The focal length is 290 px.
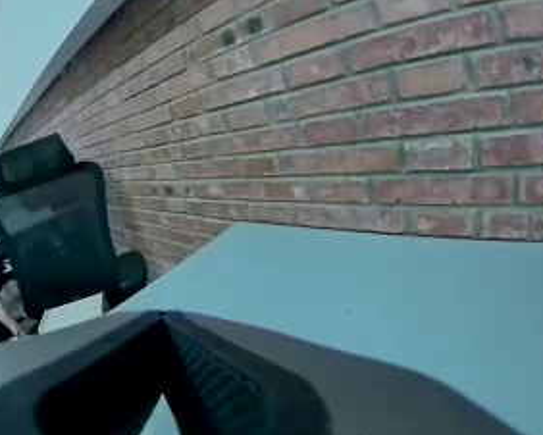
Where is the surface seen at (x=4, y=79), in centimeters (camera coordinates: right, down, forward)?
(-160.9, -84.5, 115.7)

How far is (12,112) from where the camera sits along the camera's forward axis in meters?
1.290

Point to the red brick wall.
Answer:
(480,52)

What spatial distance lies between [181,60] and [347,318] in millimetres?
652

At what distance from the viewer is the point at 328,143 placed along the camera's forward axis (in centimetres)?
56.2

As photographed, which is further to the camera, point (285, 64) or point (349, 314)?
point (285, 64)

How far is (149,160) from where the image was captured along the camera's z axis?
0.891m

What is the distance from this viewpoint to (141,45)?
67.1cm

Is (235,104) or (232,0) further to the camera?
(235,104)

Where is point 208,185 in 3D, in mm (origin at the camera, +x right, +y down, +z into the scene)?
(-169, -86, 788)

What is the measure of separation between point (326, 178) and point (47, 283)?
1089 mm

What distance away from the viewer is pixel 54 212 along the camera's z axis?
2.949ft

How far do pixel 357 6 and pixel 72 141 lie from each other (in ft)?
4.603

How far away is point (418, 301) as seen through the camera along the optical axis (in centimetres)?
41.6

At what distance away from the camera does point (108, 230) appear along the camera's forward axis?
994 mm

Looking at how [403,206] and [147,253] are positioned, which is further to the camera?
[147,253]

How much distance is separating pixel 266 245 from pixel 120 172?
0.744m

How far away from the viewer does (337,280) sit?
49.6 cm
